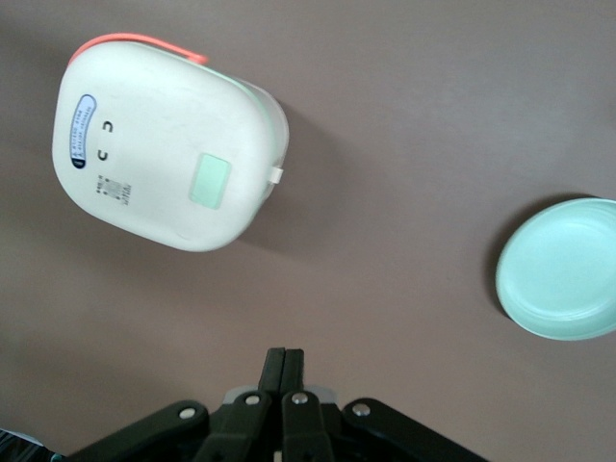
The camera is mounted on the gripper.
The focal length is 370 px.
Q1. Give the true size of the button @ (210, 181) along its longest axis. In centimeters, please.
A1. about 4.4 centimeters

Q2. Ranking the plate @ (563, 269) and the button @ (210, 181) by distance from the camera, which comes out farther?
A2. the plate

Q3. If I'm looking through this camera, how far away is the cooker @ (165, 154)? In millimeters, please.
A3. about 314 millimeters

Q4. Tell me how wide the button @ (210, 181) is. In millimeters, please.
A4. about 28 millimeters

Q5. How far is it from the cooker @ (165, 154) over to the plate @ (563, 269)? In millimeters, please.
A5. about 503 millimeters

